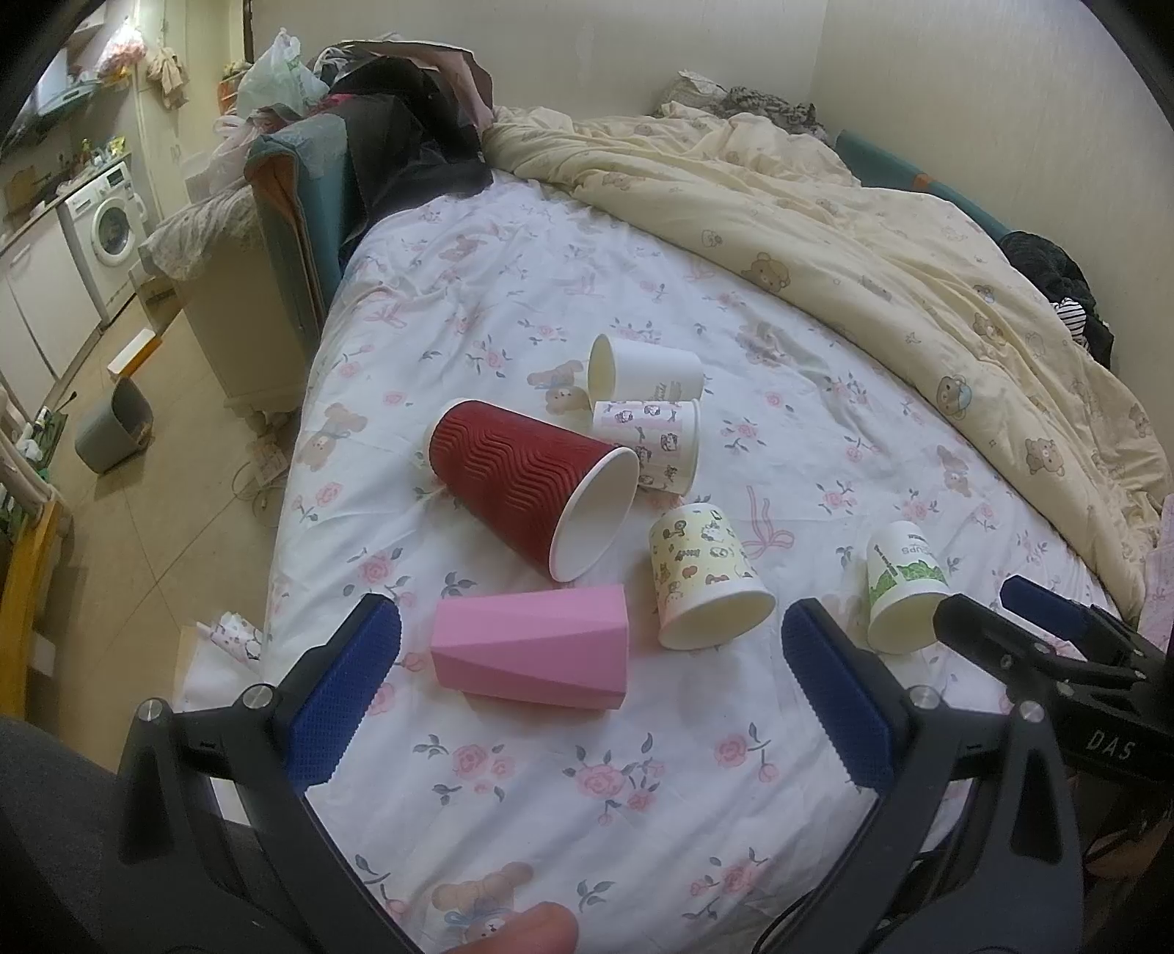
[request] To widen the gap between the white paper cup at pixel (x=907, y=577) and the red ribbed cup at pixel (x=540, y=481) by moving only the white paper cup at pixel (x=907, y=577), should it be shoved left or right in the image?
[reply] right
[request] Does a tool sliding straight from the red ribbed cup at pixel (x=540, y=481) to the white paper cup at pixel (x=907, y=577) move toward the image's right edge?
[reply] yes
